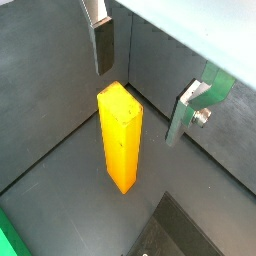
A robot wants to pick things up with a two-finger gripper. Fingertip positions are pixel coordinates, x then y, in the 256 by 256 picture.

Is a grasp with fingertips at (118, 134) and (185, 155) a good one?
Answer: No

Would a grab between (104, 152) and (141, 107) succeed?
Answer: Yes

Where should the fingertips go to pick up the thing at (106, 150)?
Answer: [[88, 130], [152, 122]]

